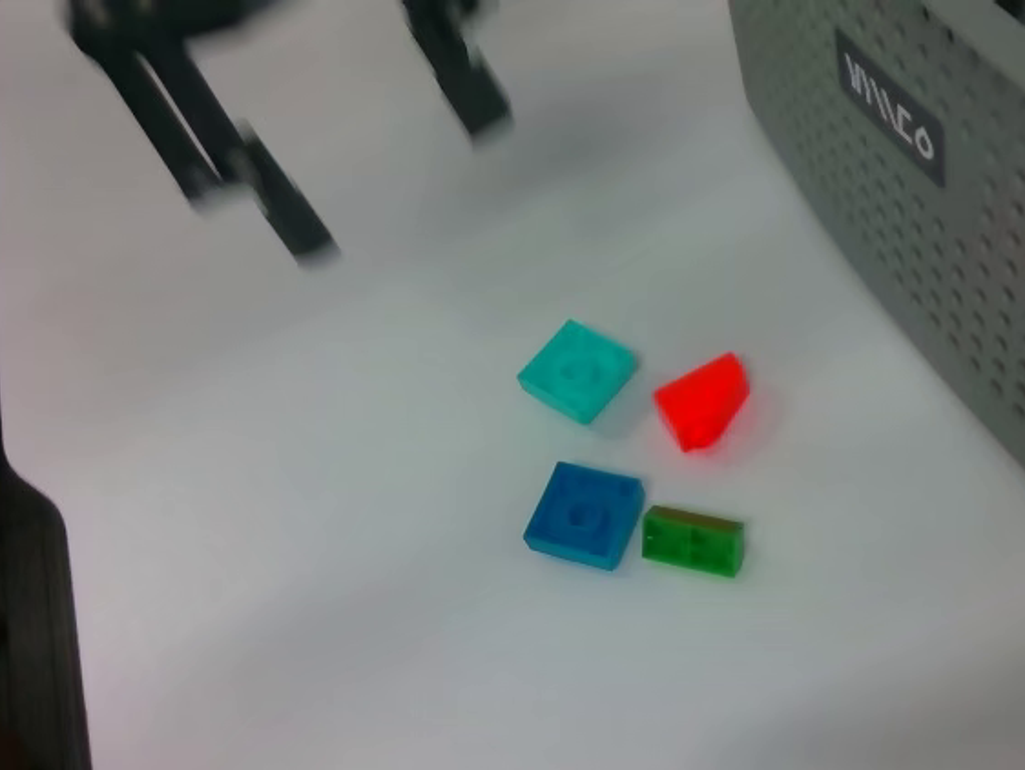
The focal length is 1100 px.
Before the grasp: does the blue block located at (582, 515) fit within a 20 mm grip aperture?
no
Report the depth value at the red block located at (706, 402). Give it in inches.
Looks like 15 in.
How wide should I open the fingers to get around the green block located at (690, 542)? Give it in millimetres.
Around 18 mm, I'd say.
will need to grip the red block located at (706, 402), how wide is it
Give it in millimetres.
23 mm, roughly.
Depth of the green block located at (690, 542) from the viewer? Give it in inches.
14 in, roughly.
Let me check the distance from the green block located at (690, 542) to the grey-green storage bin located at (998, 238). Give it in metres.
~0.13 m
